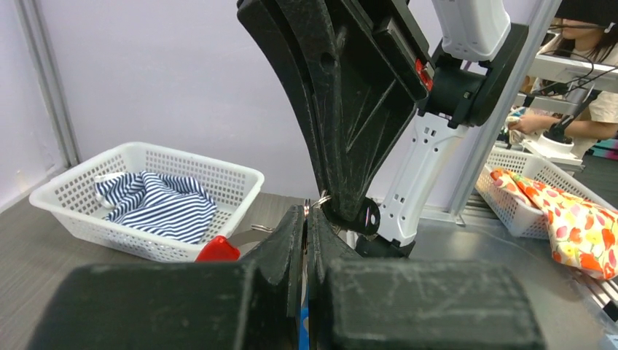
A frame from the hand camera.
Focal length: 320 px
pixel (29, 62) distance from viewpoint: 67.6 cm
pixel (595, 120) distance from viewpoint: 114.4 cm
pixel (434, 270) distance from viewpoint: 3.4 cm
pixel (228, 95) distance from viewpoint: 72.7 cm
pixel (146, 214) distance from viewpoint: 59.7 cm
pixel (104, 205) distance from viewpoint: 65.0 cm
